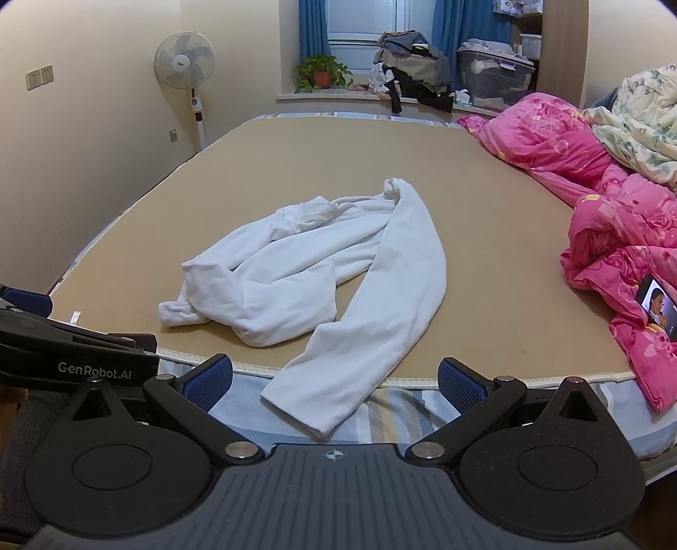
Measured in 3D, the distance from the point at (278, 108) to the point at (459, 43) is 5.3 feet.
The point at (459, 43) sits 6.3 feet from the camera.
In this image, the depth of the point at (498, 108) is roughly 6.0 feet.
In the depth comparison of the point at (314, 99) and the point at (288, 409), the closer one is the point at (288, 409).
